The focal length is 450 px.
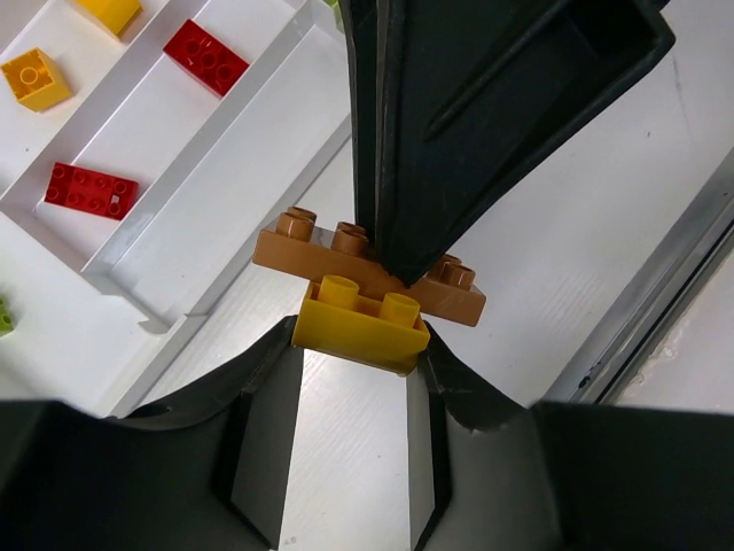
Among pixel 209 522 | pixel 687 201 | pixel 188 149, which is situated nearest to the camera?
pixel 209 522

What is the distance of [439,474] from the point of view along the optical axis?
2.72 inches

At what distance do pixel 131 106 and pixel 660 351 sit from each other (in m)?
0.456

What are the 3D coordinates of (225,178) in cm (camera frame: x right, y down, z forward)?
(-11.1, -7.9, 35.2)

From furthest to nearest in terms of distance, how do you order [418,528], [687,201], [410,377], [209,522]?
[687,201] > [410,377] > [418,528] > [209,522]

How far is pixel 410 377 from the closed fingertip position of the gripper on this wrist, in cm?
3.4

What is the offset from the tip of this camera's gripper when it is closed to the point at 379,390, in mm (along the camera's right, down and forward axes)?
(15, 69, 198)

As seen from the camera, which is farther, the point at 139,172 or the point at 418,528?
the point at 139,172

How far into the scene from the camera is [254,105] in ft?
1.165

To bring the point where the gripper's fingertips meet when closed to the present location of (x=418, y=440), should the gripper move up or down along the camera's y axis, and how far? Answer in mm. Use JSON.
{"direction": "down", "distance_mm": 19}

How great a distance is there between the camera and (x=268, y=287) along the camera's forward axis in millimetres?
350

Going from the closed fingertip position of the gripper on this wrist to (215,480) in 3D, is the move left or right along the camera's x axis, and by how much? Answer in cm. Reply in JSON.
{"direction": "left", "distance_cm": 1.7}

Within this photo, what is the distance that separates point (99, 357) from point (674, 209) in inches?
18.43

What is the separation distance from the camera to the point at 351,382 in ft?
1.140

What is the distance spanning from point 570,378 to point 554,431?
0.353m

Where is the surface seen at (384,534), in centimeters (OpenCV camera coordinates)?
(1.4, 19.5, 34.2)

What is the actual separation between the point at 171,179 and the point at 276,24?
151mm

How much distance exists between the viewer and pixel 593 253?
13.95 inches

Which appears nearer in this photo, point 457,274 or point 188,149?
point 457,274

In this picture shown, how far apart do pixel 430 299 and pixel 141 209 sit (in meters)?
0.279

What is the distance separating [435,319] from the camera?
35.0 cm

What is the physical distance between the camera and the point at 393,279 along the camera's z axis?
125 millimetres

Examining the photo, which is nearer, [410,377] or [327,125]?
[410,377]

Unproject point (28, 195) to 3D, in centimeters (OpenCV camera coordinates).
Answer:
(-25.7, -6.4, 33.8)

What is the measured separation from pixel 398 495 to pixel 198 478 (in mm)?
316

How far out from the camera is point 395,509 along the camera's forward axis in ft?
1.126

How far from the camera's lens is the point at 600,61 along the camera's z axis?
106mm
